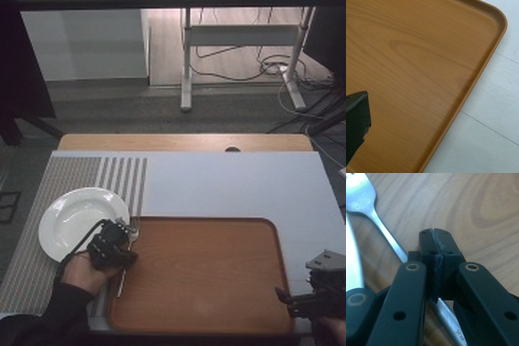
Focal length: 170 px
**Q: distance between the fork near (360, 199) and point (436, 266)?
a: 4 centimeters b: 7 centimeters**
b: 7 centimeters

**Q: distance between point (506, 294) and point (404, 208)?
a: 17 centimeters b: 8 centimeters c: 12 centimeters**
b: 8 centimeters

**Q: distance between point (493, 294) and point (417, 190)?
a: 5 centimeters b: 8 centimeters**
b: 8 centimeters

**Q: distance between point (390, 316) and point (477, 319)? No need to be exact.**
3 centimeters

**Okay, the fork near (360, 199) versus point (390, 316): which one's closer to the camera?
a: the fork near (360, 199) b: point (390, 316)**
b: point (390, 316)

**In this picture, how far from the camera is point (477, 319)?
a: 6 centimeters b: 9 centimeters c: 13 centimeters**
a: 6 centimeters

